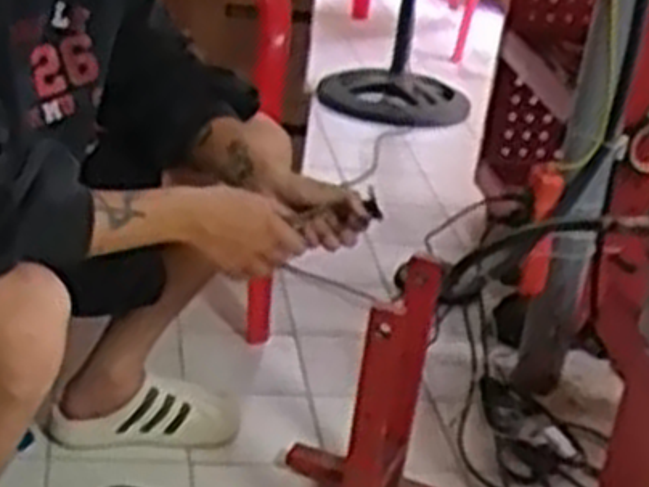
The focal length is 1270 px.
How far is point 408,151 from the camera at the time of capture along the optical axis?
2778 mm

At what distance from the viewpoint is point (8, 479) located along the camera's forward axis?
1580 millimetres

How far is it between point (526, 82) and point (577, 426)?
0.76 meters

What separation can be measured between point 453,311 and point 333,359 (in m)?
0.23

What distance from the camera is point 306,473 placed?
1.71 metres

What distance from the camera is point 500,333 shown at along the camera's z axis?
82.20 inches

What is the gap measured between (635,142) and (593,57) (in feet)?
0.62

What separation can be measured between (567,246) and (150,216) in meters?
0.85

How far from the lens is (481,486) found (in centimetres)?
177.1

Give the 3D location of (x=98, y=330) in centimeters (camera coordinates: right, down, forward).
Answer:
(-30.8, 11.9, 171.8)

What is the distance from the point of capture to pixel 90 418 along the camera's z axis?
1.70 meters

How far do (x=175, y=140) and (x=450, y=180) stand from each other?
1.30m

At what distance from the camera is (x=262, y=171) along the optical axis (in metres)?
1.41

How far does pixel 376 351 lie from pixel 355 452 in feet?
0.48

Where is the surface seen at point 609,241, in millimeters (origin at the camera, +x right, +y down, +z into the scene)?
(398, -2, 1822)

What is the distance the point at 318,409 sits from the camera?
1.95 metres

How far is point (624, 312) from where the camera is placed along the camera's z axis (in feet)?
5.14

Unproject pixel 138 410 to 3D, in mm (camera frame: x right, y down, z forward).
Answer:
(-252, 227, 1715)
